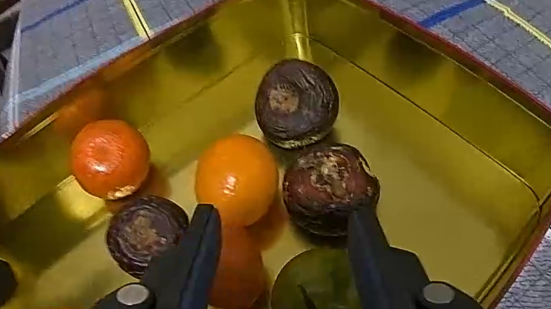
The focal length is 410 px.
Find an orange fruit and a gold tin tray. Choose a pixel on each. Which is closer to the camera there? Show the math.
Orange fruit: at (235, 181), depth: about 15.3 cm
Gold tin tray: at (476, 165), depth: about 17.4 cm
Depths: 15.3 < 17.4
Closer: orange fruit
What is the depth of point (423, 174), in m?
0.18
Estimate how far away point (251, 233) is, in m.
0.17
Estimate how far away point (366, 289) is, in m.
0.09
